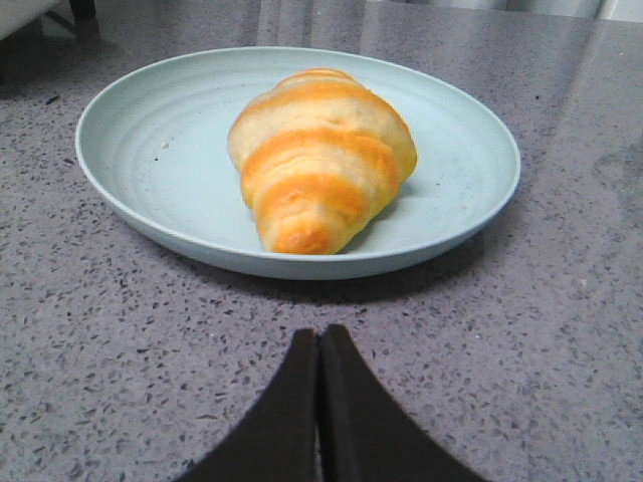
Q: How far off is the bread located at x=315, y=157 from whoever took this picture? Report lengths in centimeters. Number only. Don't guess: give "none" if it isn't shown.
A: 18.8
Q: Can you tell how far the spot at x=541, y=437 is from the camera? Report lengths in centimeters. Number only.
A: 14.8
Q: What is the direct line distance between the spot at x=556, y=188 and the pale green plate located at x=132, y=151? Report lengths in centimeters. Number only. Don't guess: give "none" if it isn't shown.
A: 21.6
